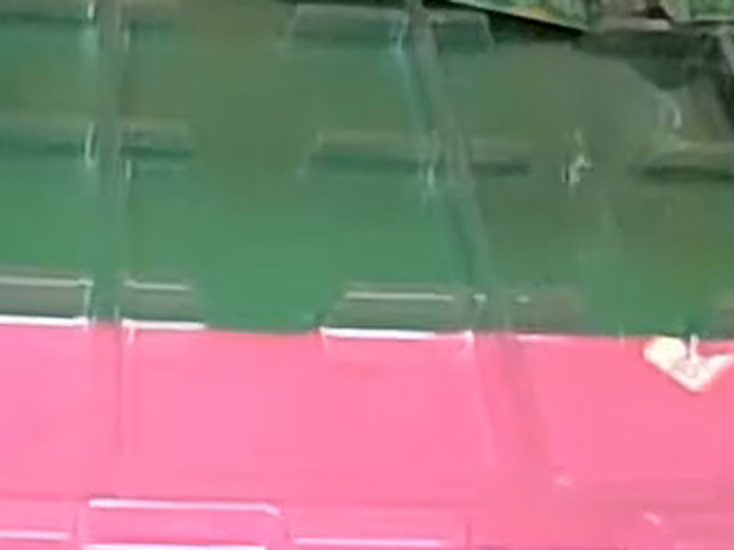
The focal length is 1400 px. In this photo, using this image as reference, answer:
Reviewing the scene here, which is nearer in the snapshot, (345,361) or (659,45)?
(345,361)

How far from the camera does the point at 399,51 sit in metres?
0.522

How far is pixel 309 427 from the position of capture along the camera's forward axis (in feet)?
1.331

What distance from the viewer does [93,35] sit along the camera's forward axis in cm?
50.3

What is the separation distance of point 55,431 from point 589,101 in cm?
24.9

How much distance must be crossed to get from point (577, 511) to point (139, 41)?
235 mm

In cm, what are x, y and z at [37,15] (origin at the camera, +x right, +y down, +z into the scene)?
(-12.2, -9.6, 50.6)

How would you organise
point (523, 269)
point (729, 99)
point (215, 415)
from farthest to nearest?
point (729, 99), point (523, 269), point (215, 415)

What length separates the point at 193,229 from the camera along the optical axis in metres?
0.454

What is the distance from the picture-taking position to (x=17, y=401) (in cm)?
39.0

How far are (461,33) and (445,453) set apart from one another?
0.192 metres

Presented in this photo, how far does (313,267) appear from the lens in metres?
0.451

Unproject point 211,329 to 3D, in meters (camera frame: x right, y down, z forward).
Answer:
(-0.047, 0.016, 0.426)

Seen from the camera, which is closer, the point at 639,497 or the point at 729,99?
the point at 639,497

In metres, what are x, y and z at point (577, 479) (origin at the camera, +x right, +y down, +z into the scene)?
(0.057, 0.056, 0.409)

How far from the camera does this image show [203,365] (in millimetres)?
414

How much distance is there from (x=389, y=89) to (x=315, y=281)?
9.9cm

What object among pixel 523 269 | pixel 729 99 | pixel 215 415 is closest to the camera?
pixel 215 415

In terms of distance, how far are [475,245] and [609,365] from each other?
0.057 m

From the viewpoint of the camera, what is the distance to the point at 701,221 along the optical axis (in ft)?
1.625

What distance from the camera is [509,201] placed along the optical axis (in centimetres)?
48.2

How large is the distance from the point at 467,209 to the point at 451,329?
0.058 meters

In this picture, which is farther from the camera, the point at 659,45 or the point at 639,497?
the point at 659,45
